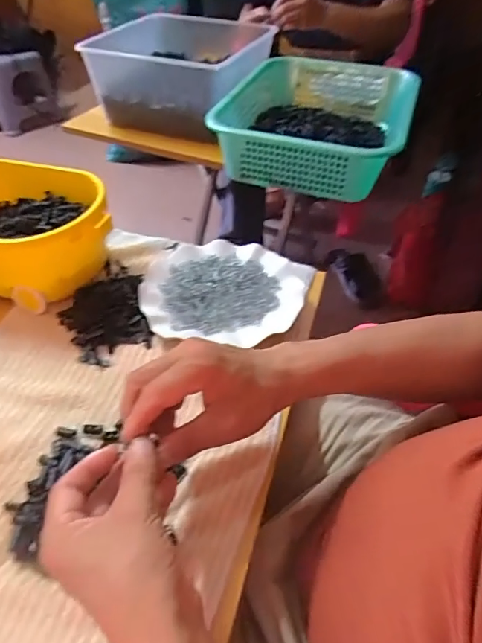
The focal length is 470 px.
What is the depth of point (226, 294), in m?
0.552
